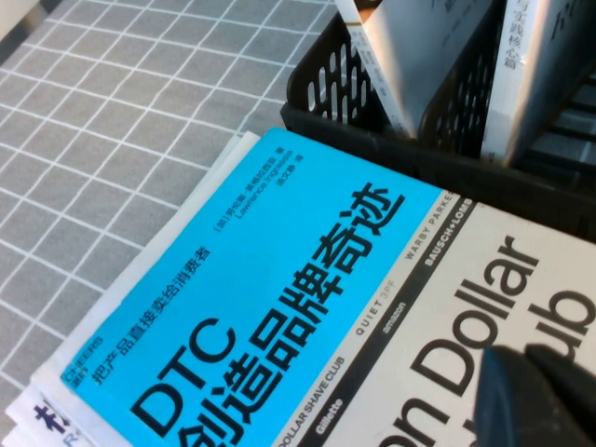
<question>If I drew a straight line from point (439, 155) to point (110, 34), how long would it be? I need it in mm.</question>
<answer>About 414 mm.</answer>
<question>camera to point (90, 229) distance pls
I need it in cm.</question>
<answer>About 43.1 cm.</answer>
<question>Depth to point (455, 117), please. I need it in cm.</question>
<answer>About 30.4 cm.</answer>
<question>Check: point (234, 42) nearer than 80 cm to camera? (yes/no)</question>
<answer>Yes.</answer>
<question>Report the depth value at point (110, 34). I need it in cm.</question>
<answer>About 56.2 cm.</answer>
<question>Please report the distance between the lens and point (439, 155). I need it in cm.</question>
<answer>About 27.5 cm.</answer>
